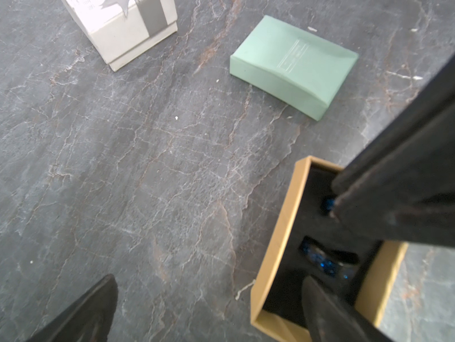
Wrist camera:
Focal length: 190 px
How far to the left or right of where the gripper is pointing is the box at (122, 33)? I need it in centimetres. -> That's 7.3 centimetres to the left.
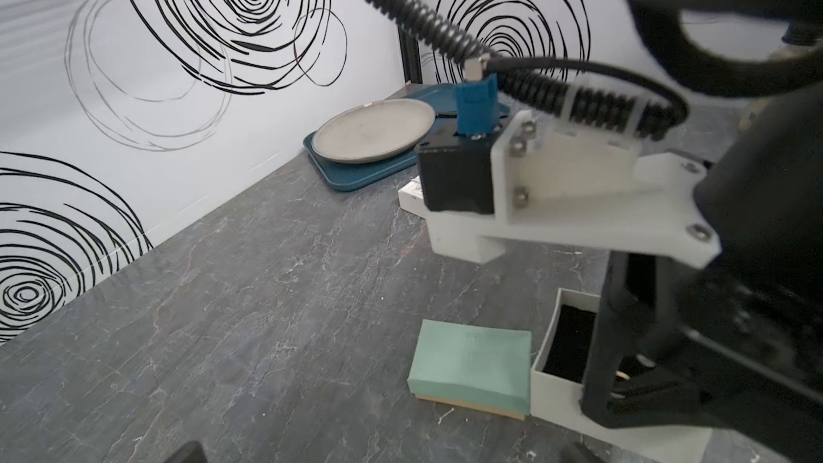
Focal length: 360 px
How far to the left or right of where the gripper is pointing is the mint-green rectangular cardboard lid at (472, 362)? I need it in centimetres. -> That's 6.1 centimetres to the right.
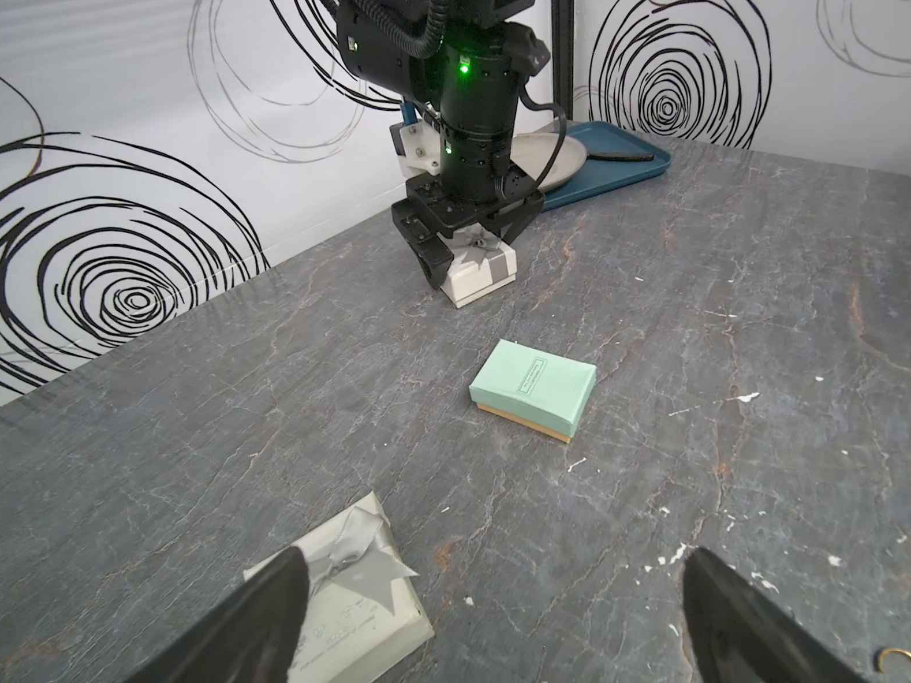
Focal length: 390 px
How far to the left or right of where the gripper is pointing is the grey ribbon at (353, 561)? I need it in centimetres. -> That's 7.4 centimetres to the left.
